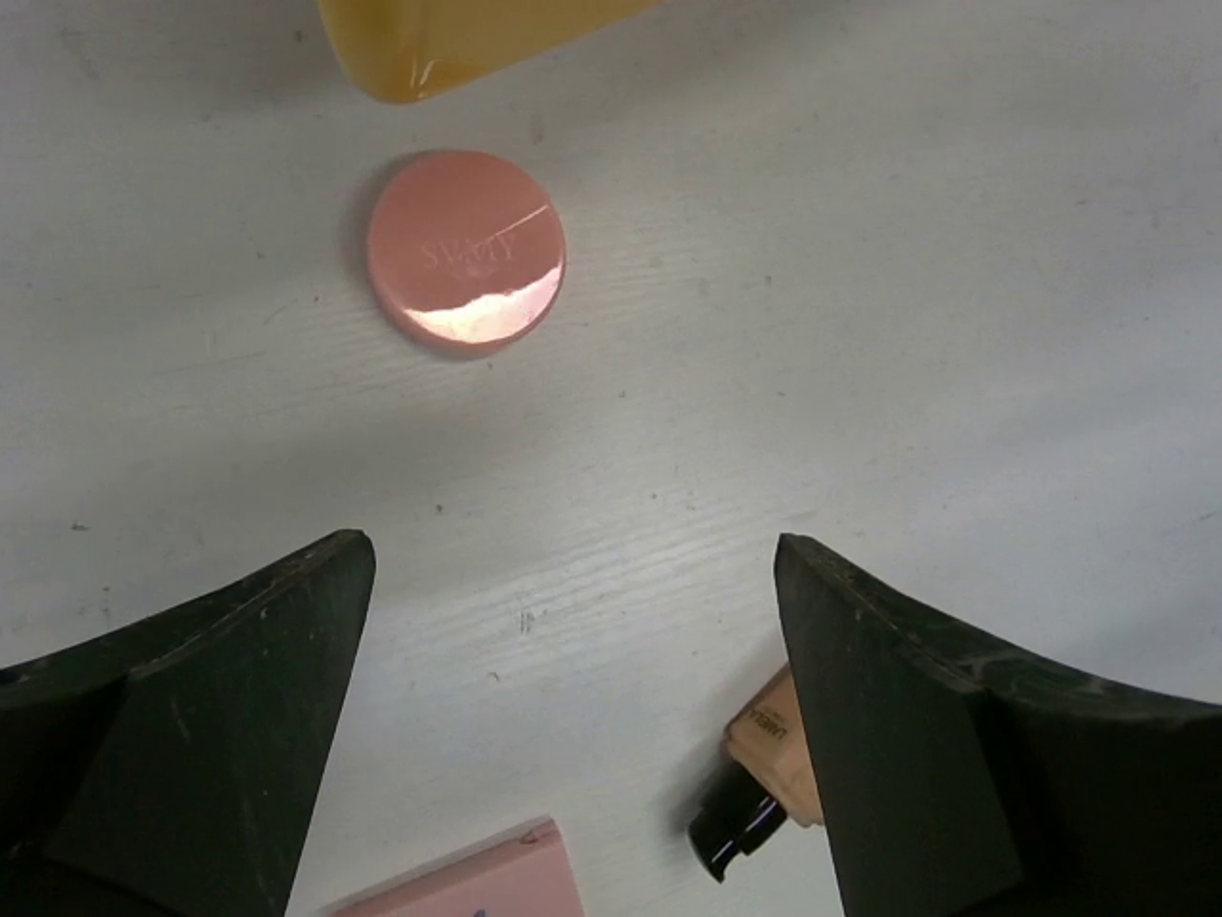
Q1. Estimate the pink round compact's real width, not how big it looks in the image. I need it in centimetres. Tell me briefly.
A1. About 5.5 centimeters across.

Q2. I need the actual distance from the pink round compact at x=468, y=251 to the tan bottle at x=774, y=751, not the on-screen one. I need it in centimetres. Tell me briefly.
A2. About 17.7 centimeters.

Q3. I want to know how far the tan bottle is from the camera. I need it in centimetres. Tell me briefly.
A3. The depth is 23.4 centimeters.

